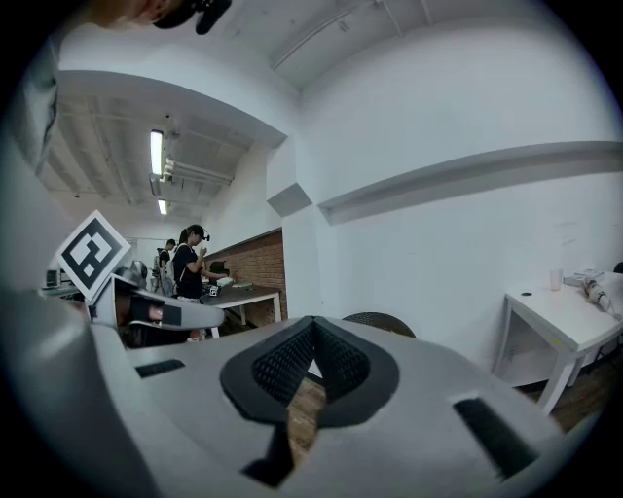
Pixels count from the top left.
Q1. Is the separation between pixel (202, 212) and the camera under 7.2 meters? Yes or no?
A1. yes

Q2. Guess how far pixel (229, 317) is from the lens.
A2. roughly 2.49 meters

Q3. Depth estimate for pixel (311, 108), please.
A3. roughly 1.19 meters

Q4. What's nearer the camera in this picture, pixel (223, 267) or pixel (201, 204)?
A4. pixel (223, 267)

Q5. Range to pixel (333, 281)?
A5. roughly 1.12 meters

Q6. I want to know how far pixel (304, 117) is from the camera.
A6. roughly 1.26 meters

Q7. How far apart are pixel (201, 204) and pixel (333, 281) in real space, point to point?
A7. roughly 5.08 meters

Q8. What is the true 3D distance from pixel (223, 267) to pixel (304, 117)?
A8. roughly 2.61 meters

